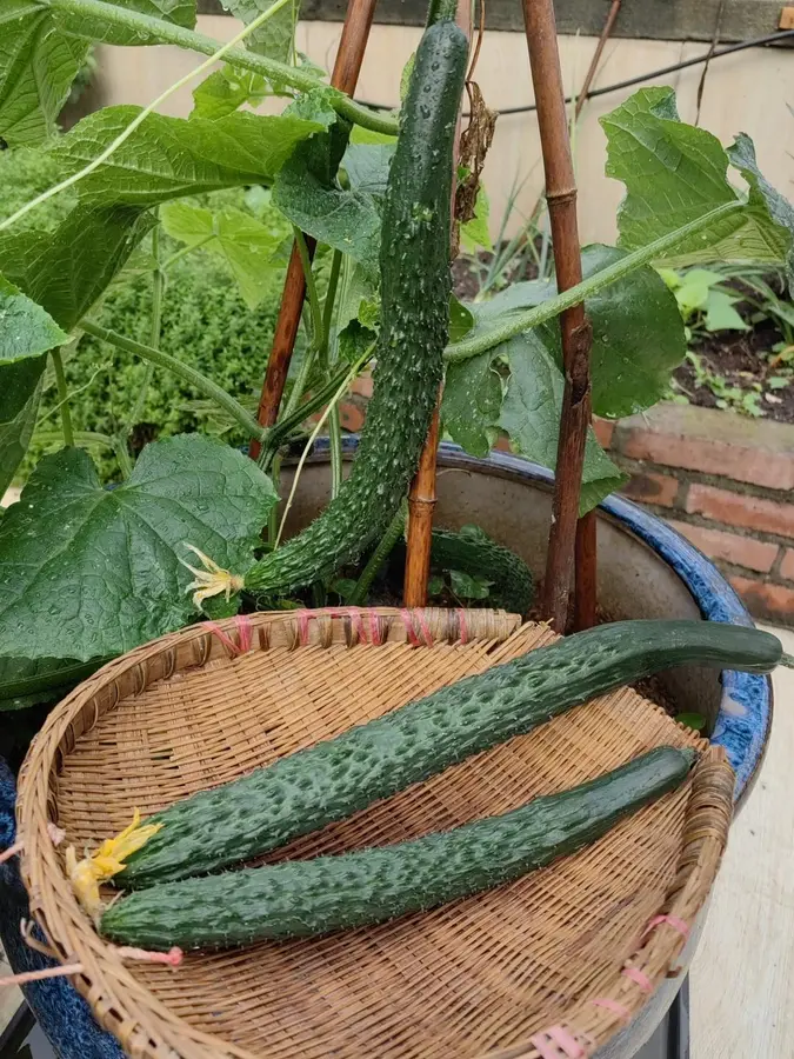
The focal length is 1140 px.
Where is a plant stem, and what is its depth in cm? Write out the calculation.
Pixel: (585, 287)
Endpoints: (446, 360), (745, 202)
Apparent size = sqrt((745 - 446)^2 + (360 - 202)^2) = 338 px
Physical size: about 17.3 cm
Depth = focal length * physical size / apparent size = 1140 * 17.3 / 338 = 58.3 cm
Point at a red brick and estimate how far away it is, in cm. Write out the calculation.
Pixel: (731, 546)
Endpoints: (671, 525), (774, 560)
Apparent size = sqrt((774 - 671)^2 + (560 - 525)^2) = 109 px
Physical size: about 10.2 cm
Depth = focal length * physical size / apparent size = 1140 * 10.2 / 109 = 106.7 cm
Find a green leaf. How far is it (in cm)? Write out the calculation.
Pixel: (177, 153)
Endpoints: (61, 162), (320, 127)
Apparent size = sqrt((320 - 61)^2 + (162 - 127)^2) = 261 px
Physical size: about 12.9 cm
Depth = focal length * physical size / apparent size = 1140 * 12.9 / 261 = 56.3 cm
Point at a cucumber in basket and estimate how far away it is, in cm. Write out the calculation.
Pixel: (427, 743)
Endpoints: (117, 879), (756, 630)
Apparent size = sqrt((756 - 117)^2 + (879 - 630)^2) = 686 px
Physical size: about 32.3 cm
Depth = focal length * physical size / apparent size = 1140 * 32.3 / 686 = 53.7 cm
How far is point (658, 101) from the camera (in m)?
0.604
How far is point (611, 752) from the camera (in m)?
0.590
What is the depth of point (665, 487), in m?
1.062
